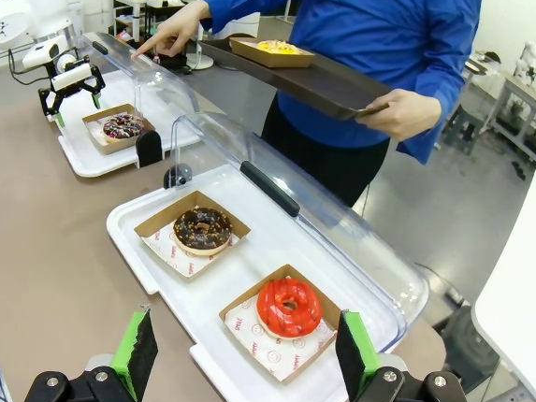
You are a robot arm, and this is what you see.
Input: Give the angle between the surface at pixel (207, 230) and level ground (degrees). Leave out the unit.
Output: 4
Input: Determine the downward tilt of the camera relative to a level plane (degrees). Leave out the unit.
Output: 42
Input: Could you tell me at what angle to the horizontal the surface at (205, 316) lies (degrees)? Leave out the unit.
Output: 1
